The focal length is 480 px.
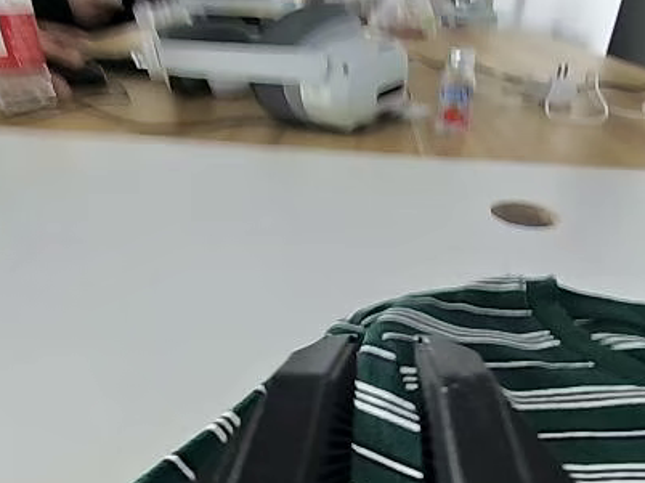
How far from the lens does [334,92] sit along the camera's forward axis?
0.480 meters

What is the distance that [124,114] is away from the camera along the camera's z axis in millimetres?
489

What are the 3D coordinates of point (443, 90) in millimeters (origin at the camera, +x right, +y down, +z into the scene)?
(129, -157, 531)

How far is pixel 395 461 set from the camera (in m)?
0.152

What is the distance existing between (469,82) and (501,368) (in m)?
0.396

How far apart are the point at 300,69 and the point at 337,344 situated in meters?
0.430

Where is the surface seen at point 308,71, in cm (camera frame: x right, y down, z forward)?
(-0.9, -15.0, 47.8)

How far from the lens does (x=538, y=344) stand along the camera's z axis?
20.5 cm

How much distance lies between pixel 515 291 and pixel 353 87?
0.302 m

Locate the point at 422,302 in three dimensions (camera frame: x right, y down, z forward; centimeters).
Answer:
(4.8, 2.9, 22.8)

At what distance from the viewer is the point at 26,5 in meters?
0.518

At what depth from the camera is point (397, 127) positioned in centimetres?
51.5

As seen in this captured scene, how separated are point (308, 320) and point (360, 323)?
0.079ft

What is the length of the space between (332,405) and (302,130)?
43.6cm

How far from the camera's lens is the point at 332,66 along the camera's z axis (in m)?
0.471

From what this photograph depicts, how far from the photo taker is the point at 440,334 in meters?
0.209

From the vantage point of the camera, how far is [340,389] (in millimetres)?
72
